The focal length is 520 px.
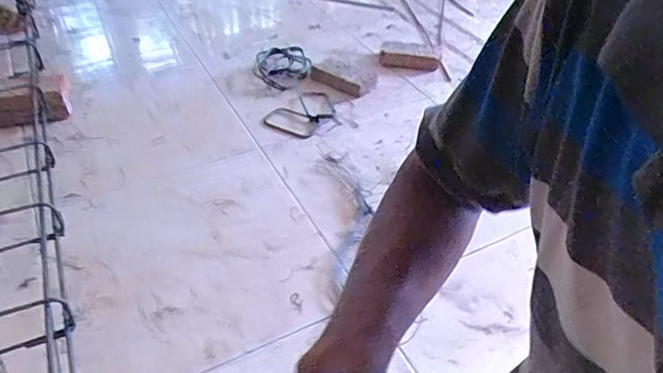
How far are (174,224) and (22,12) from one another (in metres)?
0.58

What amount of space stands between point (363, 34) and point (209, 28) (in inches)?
24.66

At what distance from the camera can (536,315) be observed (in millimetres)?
318

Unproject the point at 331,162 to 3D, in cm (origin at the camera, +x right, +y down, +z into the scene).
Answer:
(-0.1, -5.5, 118.1)

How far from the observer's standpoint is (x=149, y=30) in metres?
1.71

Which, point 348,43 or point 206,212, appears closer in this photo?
point 206,212

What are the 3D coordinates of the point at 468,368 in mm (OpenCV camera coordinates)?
(219, 292, 833)

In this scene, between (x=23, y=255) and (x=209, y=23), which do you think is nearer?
(x=23, y=255)

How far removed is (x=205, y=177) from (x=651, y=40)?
99.5cm

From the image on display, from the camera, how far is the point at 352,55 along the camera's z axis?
1.53 m

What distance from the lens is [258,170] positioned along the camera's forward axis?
3.813 feet

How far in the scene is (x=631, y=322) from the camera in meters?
0.22

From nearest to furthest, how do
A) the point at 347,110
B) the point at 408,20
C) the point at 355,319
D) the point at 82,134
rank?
the point at 355,319 < the point at 82,134 < the point at 347,110 < the point at 408,20

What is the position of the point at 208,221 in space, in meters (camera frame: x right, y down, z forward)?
(-0.251, 0.071, 1.056)

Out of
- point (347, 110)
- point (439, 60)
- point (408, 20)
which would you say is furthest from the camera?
point (408, 20)

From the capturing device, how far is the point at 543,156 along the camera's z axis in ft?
0.97

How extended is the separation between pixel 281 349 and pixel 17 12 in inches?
35.95

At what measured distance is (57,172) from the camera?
1.03 meters

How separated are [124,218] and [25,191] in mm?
180

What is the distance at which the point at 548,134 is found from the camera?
283 mm

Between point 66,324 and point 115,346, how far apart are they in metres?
0.09

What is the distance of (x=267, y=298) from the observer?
0.92 m

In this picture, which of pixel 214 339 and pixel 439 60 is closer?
pixel 214 339
